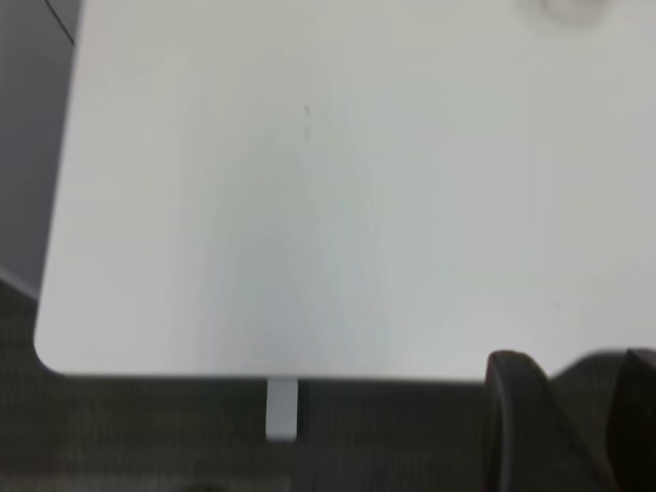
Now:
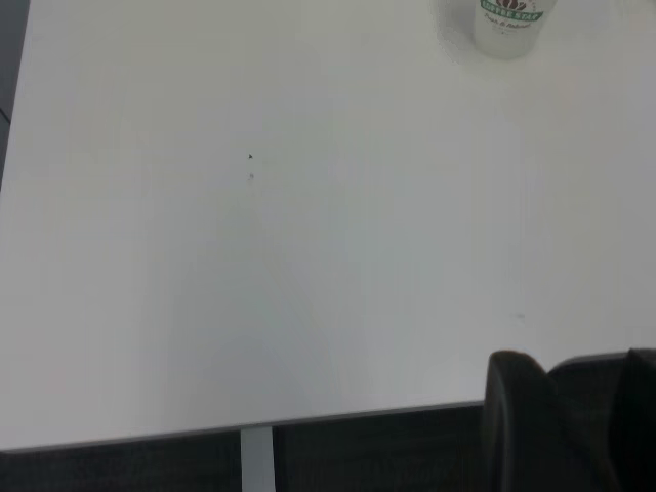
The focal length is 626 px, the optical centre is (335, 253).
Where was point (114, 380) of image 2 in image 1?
[166, 319]
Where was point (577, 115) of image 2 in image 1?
[642, 100]
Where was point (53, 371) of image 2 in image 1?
[112, 305]
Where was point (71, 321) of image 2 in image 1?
[129, 259]
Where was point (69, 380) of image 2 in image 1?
[125, 315]
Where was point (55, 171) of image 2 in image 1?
[121, 111]
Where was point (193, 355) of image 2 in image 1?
[240, 303]
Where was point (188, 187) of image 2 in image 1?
[245, 139]
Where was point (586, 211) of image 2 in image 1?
[637, 202]
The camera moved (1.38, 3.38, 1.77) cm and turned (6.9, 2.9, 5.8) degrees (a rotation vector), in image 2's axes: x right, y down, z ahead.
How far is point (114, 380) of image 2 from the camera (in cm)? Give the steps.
Match in image 1: (166, 319)
Lens distortion: small
Corrected for the turn = (166, 319) rotated by (-6.9, -2.9, -5.8) degrees = (139, 417)
Disparity in y = 417 - 380 = 37 px
Pixels from centre = 417 - 253 = 164 px
Depth = (focal length · move down - pixels from centre · move ahead) / disparity = (626 · 3.38 - 164 · 1.77) / 37 = (2115.88 - 290.28) / 37 = 1825.6 / 37 = 49.3 cm
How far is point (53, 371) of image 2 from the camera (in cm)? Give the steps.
Match in image 1: (112, 305)
Lens distortion: small
Corrected for the turn = (112, 305) rotated by (-6.9, -2.9, -5.8) degrees = (81, 409)
Disparity in y = 409 - 371 = 38 px
Pixels from centre = 409 - 253 = 156 px
Depth = (focal length · move down - pixels from centre · move ahead) / disparity = (626 · 3.38 - 156 · 1.77) / 38 = (2115.88 - 276.12) / 38 = 1839.76 / 38 = 48.4 cm
